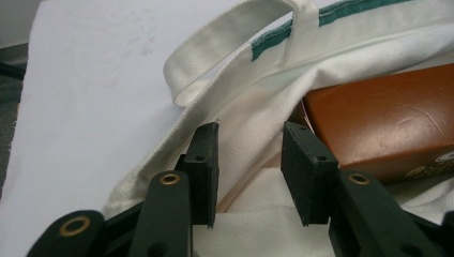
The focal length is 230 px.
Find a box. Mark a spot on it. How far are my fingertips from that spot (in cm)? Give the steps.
Where the fingertips would meet: at (246, 144), depth ≈ 11.4 cm
Box: at (380, 119), depth ≈ 11.4 cm
Ahead = object depth - fingertip depth = 11.4 - 11.4 = 0.0 cm
Right of the fingertips ≈ 6.6 cm
Down from the fingertips ≈ -1.2 cm
Total distance = sqrt(ahead^2 + right^2 + down^2) = sqrt(0.0^2 + 6.6^2 + (-1.2)^2) = 6.7 cm
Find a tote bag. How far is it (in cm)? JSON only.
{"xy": [354, 40], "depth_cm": 15.6}
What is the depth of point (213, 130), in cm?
9.7
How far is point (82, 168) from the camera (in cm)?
16.9
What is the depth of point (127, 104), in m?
0.20
